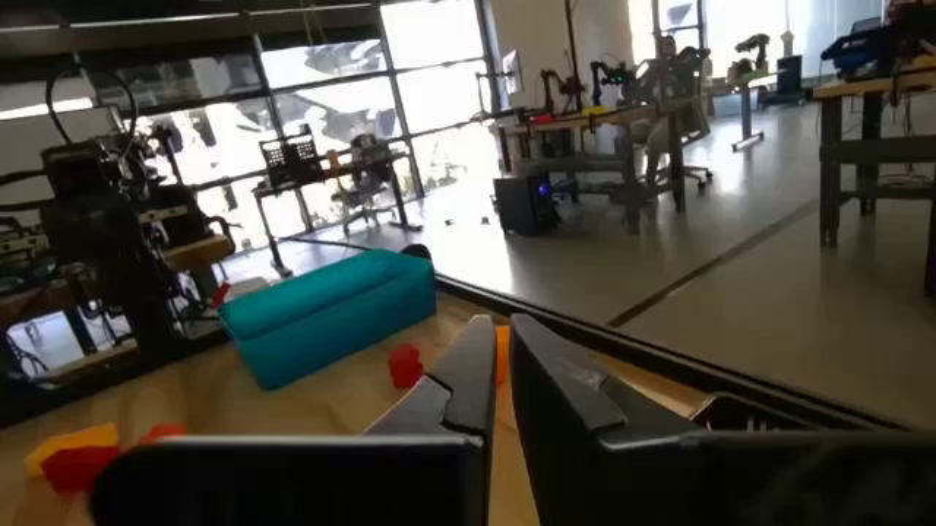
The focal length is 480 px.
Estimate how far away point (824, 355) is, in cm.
170.3
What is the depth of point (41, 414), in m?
0.59
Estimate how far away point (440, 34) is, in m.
4.74
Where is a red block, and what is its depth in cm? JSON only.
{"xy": [73, 466], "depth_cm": 41.1}
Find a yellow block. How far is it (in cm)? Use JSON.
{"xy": [95, 437], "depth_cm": 46.1}
